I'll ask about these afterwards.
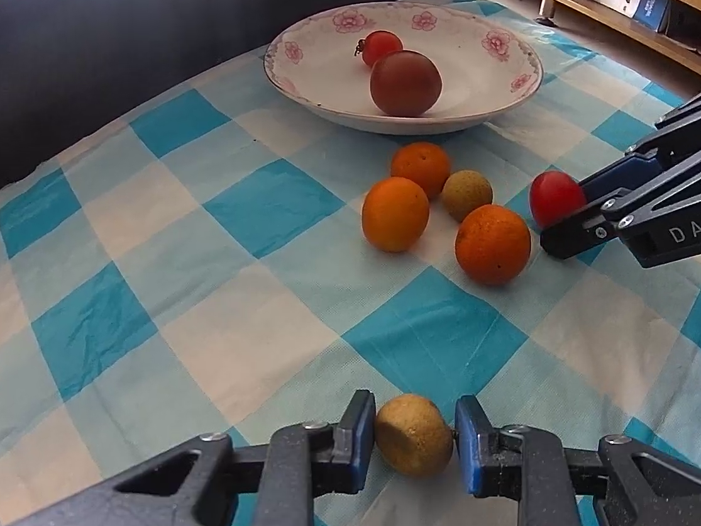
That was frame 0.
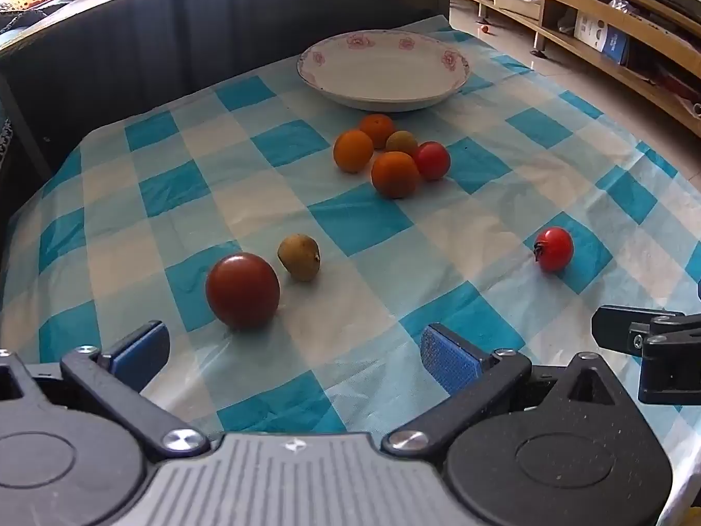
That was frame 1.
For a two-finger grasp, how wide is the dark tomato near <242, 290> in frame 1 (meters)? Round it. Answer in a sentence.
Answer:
That'd be about 0.04 m.
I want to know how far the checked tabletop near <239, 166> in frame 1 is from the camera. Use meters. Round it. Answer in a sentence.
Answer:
It's 0.33 m away.
